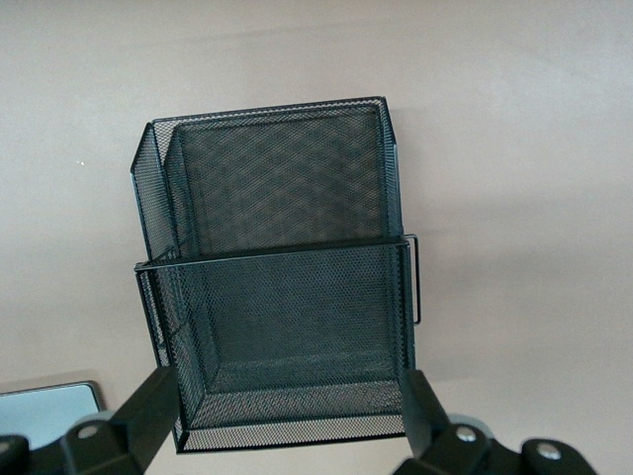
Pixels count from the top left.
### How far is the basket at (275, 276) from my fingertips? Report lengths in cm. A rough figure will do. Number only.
34

